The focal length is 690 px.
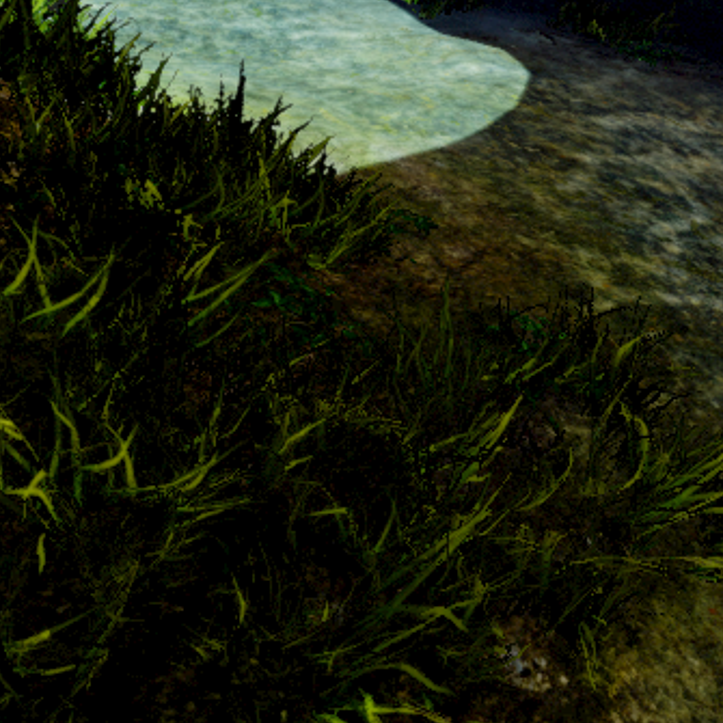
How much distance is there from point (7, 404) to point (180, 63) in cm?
429

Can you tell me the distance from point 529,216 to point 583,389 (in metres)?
1.50

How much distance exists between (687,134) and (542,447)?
396 cm

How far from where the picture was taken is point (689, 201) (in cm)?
409

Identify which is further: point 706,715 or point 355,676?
point 706,715

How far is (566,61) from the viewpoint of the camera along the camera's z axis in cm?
605

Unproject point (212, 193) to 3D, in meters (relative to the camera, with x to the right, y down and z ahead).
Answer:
(-0.46, -0.52, 2.14)

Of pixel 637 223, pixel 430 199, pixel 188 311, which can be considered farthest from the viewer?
pixel 637 223

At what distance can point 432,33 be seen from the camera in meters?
6.26

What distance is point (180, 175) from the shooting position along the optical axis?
2.21m

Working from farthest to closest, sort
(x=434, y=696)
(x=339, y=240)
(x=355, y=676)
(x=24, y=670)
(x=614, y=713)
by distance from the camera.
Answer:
(x=339, y=240) → (x=614, y=713) → (x=434, y=696) → (x=355, y=676) → (x=24, y=670)

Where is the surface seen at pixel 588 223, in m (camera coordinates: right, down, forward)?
(1.16, -0.71, 3.53)

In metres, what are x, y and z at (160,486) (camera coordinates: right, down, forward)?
(-0.39, 0.24, 1.33)

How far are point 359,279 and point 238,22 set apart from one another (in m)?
4.69

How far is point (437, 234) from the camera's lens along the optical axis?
3069 millimetres

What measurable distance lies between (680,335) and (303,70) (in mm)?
3682

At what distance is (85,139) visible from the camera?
7.69ft

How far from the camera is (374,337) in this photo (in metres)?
2.11

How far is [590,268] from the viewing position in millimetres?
3143

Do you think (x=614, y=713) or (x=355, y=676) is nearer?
(x=355, y=676)

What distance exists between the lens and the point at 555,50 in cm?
624

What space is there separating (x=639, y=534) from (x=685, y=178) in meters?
3.19
